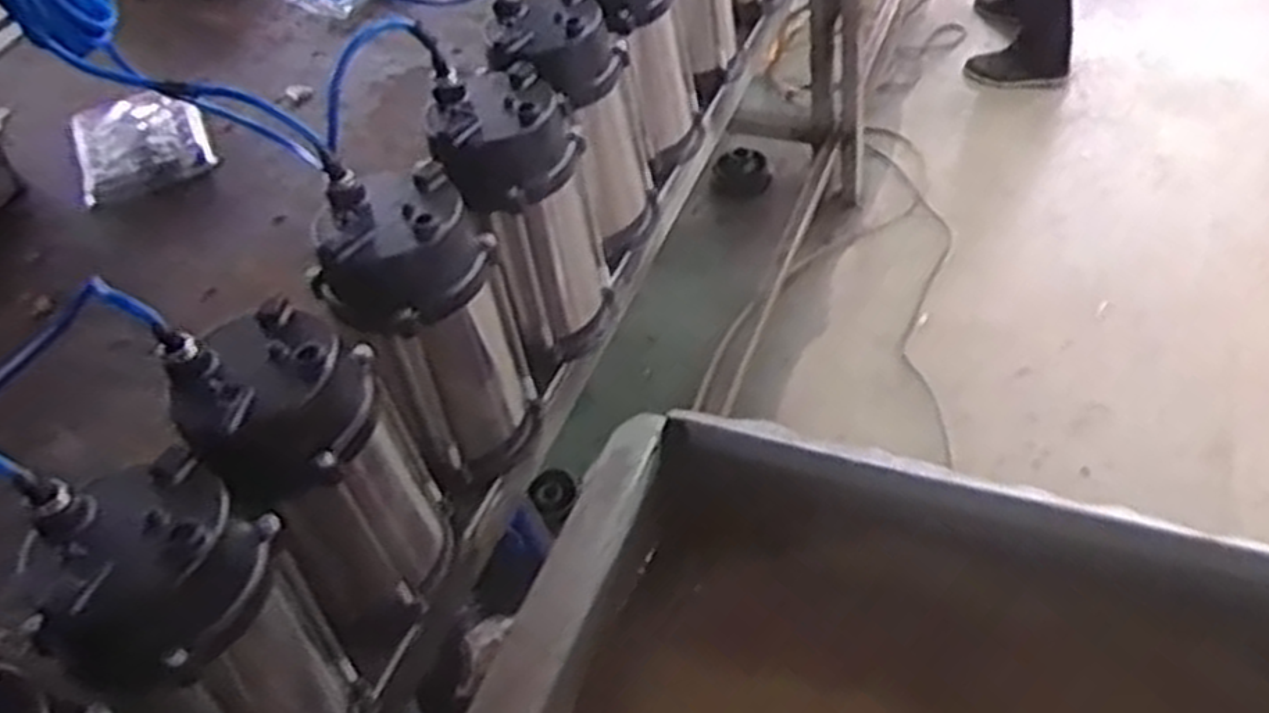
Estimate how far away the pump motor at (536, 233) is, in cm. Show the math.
Edge pixels: (448, 72), (585, 347)
True size: about 27.8 cm
Size in pixels = sqrt((585 - 448)^2 + (347 - 72)^2) = 307 px
Focal length: about 1100 px
Depth = focal length * true size / size in pixels = 1100 * 27.8 / 307 = 99.6 cm
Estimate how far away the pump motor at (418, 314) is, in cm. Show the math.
Edge pixels: (338, 176), (522, 446)
True size: about 26.7 cm
Size in pixels = sqrt((522 - 338)^2 + (446 - 176)^2) = 327 px
Depth = focal length * true size / size in pixels = 1100 * 26.7 / 327 = 89.8 cm
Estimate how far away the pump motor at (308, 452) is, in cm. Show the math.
Edge pixels: (169, 340), (403, 631)
True size: about 27.1 cm
Size in pixels = sqrt((403 - 169)^2 + (631 - 340)^2) = 373 px
Depth = focal length * true size / size in pixels = 1100 * 27.1 / 373 = 79.9 cm
